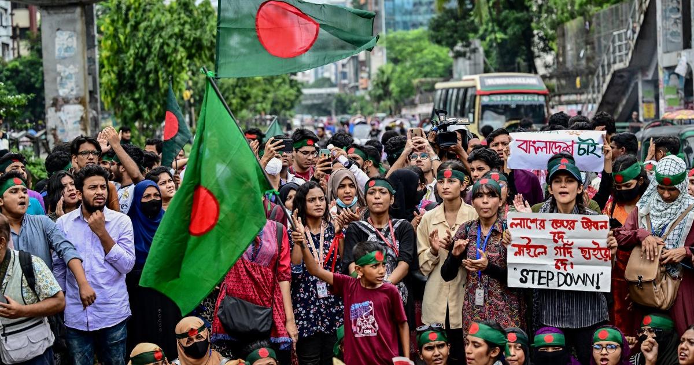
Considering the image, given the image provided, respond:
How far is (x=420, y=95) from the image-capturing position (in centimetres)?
7356

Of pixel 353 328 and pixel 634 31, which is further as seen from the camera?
pixel 634 31

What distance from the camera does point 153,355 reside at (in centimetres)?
580

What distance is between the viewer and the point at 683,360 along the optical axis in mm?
5566

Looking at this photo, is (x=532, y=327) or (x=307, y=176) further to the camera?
(x=307, y=176)

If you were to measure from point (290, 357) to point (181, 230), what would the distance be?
53.8 inches

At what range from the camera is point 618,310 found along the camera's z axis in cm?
653

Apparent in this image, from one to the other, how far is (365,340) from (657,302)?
199cm

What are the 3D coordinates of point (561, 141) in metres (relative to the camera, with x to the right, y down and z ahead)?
(1.77, -0.34, 7.50)

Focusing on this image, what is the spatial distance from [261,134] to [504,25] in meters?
29.8

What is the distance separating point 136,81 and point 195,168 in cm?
1551

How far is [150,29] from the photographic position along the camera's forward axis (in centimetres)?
2039

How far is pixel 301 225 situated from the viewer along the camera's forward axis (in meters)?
5.97

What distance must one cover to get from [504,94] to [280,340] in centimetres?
2088

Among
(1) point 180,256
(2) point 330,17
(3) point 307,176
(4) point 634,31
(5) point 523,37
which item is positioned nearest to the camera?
(1) point 180,256

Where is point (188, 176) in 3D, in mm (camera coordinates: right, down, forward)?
(-947, -33, 5426)

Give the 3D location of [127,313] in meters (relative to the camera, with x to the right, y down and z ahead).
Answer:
(-1.61, 0.96, 6.66)

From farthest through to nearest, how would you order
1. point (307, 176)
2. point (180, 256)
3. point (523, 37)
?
point (523, 37) → point (307, 176) → point (180, 256)

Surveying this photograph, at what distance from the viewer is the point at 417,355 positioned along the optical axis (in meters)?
6.82

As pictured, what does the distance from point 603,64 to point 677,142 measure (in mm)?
24383

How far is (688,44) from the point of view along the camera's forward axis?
2527 centimetres

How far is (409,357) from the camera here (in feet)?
19.1
